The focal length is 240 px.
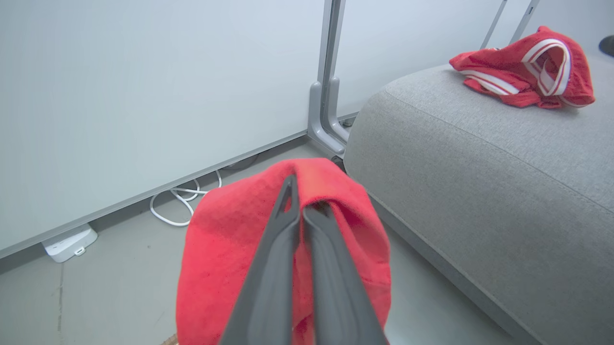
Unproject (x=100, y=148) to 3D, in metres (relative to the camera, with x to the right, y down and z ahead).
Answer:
(-0.413, -0.034, 0.457)

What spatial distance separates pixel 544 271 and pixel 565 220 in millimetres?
79

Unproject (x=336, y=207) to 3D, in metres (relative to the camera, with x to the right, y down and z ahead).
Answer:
(0.011, 0.015, 0.085)

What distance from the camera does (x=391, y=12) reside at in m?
0.74

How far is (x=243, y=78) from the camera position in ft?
1.85

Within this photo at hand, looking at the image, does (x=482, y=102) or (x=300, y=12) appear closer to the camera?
(x=482, y=102)

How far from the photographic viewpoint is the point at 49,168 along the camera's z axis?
0.42 meters

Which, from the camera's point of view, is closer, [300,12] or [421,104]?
[421,104]

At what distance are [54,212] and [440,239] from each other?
0.77 m

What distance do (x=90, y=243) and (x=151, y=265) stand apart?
6.94 inches

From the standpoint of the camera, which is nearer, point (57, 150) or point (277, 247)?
point (277, 247)

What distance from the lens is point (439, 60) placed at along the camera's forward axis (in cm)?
110.2

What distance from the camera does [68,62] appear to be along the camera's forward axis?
0.36 meters

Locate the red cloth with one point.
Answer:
(225,249)

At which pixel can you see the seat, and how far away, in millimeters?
(479, 158), 340 millimeters

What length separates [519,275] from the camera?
1.066 ft

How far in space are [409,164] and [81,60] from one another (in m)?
0.59

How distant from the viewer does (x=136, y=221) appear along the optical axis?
23.63 inches

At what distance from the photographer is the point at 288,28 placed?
56.4 cm
